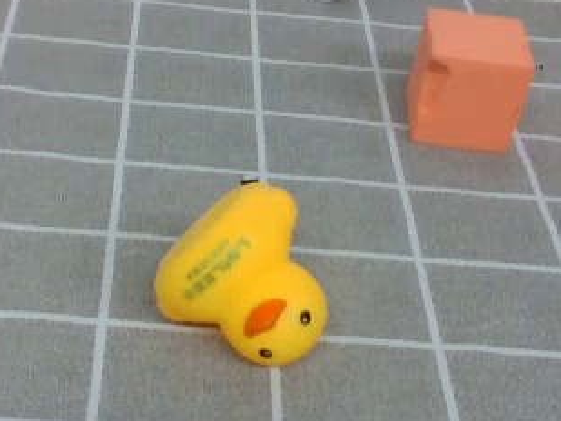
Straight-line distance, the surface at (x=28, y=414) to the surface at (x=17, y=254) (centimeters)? Approx. 6.8 centimeters
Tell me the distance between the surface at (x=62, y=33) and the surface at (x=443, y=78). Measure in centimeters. Approx. 16.0 centimeters
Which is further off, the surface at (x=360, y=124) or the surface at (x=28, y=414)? The surface at (x=360, y=124)
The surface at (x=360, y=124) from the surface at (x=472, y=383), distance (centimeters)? Approx. 14.1 centimeters
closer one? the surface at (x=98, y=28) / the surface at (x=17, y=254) The surface at (x=17, y=254)
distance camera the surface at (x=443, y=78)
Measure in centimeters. Approx. 41.7 centimeters
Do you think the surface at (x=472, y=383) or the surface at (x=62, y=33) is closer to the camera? The surface at (x=472, y=383)
